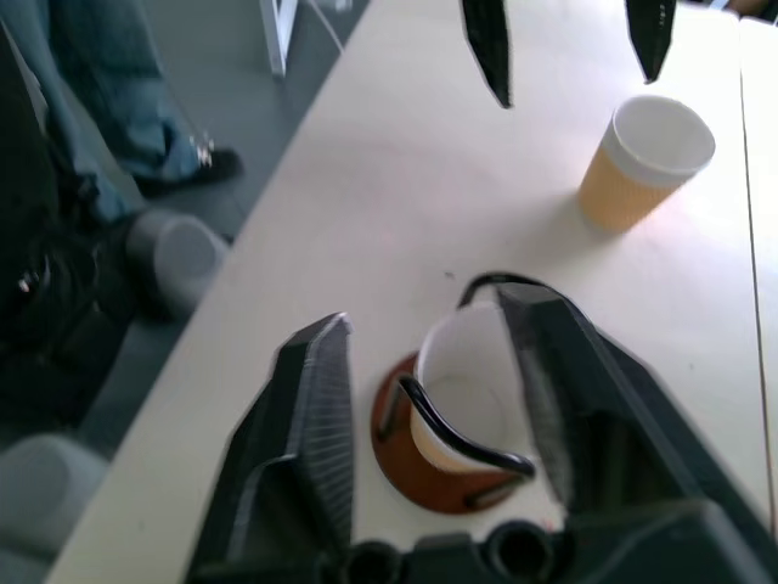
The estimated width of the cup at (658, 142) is 64 millimeters.
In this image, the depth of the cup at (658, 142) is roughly 334 millimeters.
